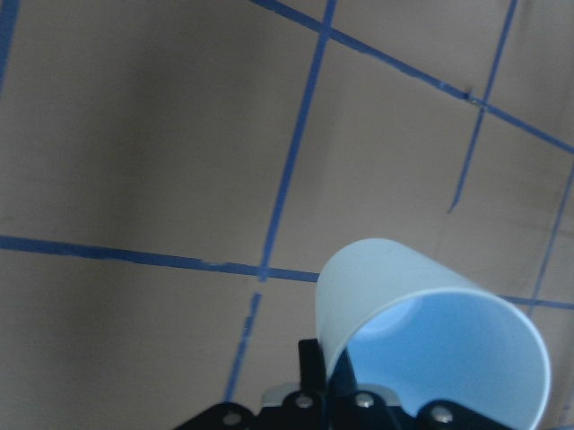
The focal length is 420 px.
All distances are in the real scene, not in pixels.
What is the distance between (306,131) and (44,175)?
225mm

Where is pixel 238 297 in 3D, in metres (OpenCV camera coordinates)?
(-0.049, 0.078, 0.398)

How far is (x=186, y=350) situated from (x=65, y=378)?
0.326ft

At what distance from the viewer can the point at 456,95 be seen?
1.609 ft

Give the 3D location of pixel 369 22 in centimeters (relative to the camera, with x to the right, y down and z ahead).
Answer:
(8.0, -19.4, 41.6)

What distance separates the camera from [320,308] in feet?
0.561

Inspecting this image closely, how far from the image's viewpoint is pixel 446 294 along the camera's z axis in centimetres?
18.0

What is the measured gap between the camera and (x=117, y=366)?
13.92 inches

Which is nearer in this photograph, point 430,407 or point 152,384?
point 430,407

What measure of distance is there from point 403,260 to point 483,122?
43.2cm

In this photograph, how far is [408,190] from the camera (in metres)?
0.480

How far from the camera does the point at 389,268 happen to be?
157mm

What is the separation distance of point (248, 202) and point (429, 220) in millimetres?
241

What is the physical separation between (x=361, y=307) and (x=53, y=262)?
10.68 inches

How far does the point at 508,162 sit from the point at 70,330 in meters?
0.548

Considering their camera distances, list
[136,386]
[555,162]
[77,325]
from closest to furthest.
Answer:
1. [77,325]
2. [136,386]
3. [555,162]

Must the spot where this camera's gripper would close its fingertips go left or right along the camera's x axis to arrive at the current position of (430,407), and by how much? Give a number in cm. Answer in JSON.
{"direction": "right", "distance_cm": 2.4}

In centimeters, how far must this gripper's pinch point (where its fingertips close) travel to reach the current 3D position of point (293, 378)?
31.2

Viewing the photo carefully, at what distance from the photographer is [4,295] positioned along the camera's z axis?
0.304m

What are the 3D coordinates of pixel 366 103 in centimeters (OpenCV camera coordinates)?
(7.9, -11.7, 43.0)

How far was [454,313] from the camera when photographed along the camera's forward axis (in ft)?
0.586

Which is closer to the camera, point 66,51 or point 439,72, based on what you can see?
point 66,51

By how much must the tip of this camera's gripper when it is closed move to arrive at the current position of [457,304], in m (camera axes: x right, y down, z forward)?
(0.059, -0.020, 0.016)

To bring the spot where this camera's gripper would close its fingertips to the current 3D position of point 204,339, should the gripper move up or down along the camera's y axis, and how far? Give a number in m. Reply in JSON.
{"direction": "down", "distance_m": 0.058}

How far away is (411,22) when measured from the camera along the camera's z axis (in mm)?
440

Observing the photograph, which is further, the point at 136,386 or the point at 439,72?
the point at 439,72

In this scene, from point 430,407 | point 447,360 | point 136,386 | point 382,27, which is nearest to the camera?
point 430,407
